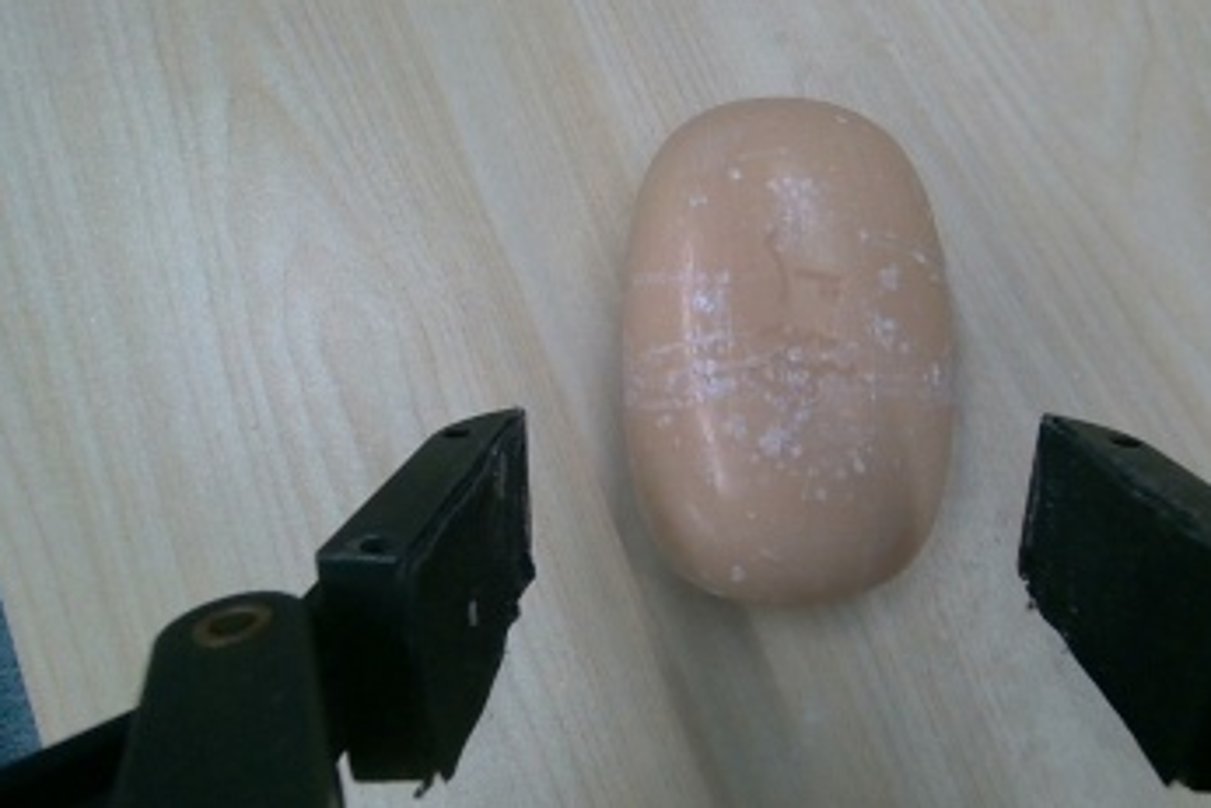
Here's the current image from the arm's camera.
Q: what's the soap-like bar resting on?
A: a light wood-grain surface
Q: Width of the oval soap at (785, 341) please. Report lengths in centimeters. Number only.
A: 5.6
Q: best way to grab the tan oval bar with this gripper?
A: Close the jaws gently across its narrower sides, since the smooth rounded shape could slip.
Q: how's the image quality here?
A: It's a bit soft and grainy with muted colours, but the main object is still clear.
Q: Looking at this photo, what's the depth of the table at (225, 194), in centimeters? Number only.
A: 15.2
